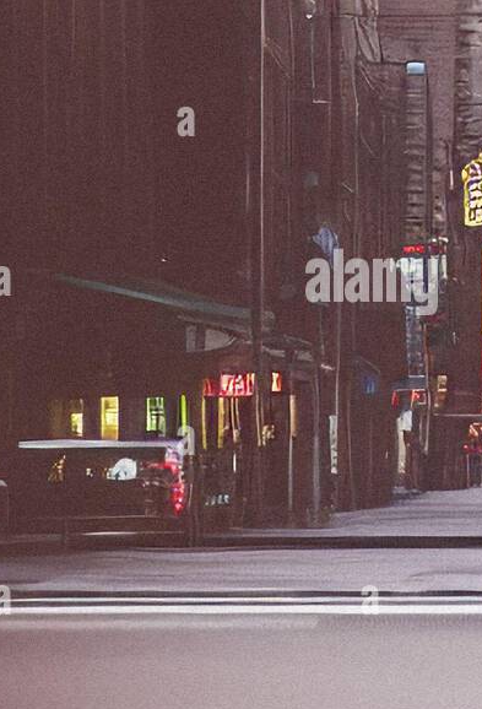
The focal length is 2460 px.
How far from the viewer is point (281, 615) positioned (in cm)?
2190

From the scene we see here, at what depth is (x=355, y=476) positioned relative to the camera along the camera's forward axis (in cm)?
7126

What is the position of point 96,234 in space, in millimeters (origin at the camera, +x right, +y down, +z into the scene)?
(-3078, -2549, 52628)

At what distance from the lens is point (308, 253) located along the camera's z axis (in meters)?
65.5

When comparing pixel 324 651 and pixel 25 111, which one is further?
pixel 25 111

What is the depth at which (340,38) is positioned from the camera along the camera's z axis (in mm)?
70458

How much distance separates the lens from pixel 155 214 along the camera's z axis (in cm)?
5992

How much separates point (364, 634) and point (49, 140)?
97.2 ft

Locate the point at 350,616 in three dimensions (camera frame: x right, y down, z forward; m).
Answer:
(0.97, 2.33, 21.84)

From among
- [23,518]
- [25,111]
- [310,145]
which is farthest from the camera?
[310,145]

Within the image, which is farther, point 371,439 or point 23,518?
point 371,439

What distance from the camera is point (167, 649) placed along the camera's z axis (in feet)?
60.3

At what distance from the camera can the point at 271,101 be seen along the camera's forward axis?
2601 inches

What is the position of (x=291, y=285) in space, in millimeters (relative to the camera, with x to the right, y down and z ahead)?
(1316, -1814, 64386)

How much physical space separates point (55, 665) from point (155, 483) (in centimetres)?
1890

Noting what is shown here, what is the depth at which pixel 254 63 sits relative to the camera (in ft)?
171

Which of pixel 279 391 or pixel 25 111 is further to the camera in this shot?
pixel 279 391

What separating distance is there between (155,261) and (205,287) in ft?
12.1

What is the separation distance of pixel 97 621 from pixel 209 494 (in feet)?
72.8

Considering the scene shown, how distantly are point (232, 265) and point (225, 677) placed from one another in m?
46.7

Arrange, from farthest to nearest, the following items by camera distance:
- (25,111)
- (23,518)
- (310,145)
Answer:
(310,145) → (25,111) → (23,518)

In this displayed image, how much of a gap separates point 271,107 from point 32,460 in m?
30.9

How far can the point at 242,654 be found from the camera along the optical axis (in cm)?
1790
